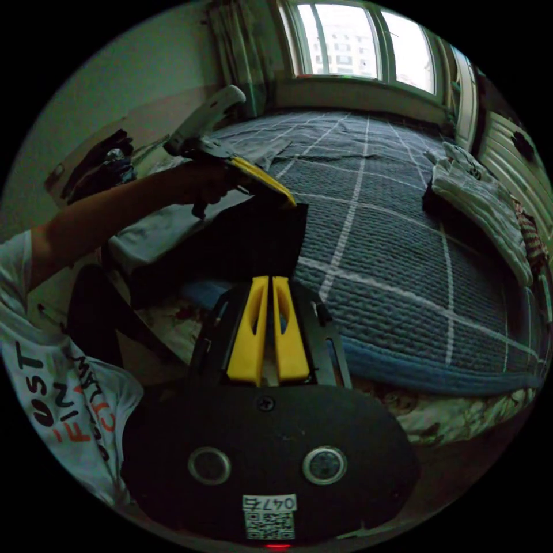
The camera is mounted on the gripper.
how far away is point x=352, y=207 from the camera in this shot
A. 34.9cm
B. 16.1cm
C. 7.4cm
A. 34.9cm
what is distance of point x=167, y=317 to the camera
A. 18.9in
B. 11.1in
B. 11.1in
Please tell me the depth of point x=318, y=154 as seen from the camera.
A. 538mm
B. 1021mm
A. 538mm
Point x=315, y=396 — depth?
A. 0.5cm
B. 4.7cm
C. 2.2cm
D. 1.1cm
B. 4.7cm
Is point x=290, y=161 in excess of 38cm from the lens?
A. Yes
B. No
A. Yes
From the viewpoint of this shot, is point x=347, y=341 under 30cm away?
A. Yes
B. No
A. Yes
